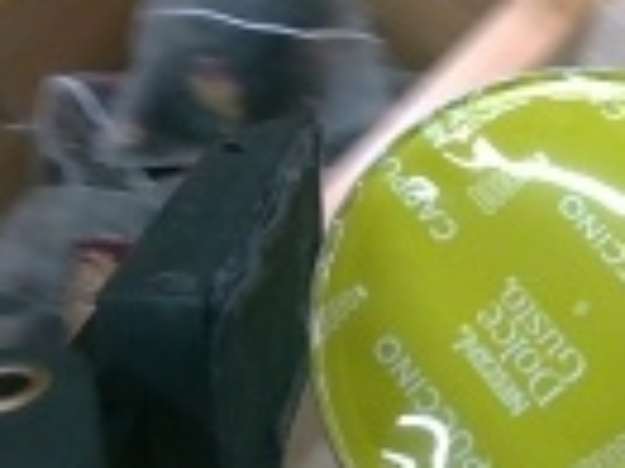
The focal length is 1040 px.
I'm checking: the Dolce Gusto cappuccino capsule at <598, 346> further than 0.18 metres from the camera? No.
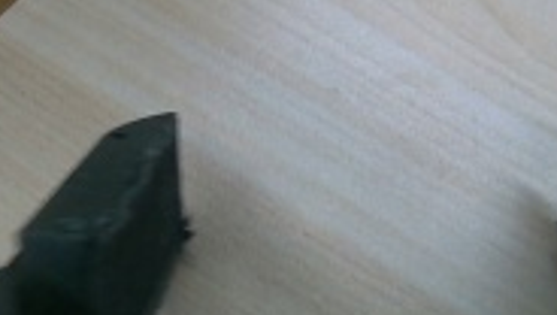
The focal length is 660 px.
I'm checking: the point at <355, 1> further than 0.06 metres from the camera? Yes.
